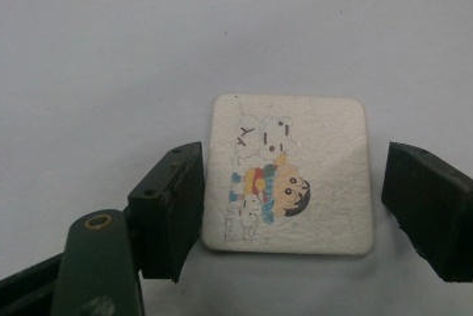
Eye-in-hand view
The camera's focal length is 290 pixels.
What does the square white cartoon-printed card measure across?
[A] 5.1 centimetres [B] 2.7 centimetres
[A] 5.1 centimetres
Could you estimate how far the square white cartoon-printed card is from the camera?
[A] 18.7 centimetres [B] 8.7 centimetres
[B] 8.7 centimetres
